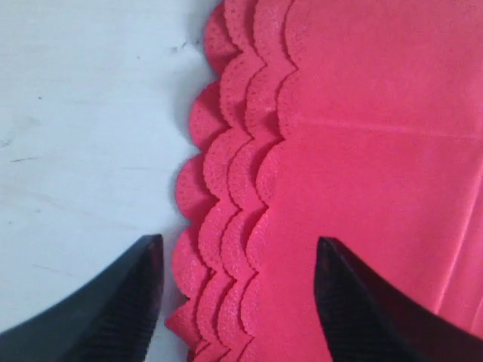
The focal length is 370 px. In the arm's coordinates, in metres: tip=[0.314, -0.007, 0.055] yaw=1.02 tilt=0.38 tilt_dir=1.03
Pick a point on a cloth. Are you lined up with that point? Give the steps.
Cloth: at (376, 189)
Spot straight below the gripper: (192, 186)
Error right in the picture ≈ 0.112 m
Error up in the picture ≈ -0.020 m
Picture right, in the arm's axes = (cos(yaw), sin(yaw)) = (cos(1.02), sin(1.02)) = (0.523, 0.852)
Picture up, in the arm's axes = (-sin(yaw), cos(yaw)) = (-0.852, 0.523)
Move = error right · picture right + error up · picture up = 0.112 · (0.523, 0.852) + (-0.020) · (-0.852, 0.523) = (0.076, 0.085) m
New position = tip + move = (0.314, -0.007) + (0.076, 0.085) = (0.390, 0.078) m
Distance to move = √(0.076² + 0.085²) = 0.114 m
Lined up (within 0.02 m)? 0.114 ≥ 0.02, so no
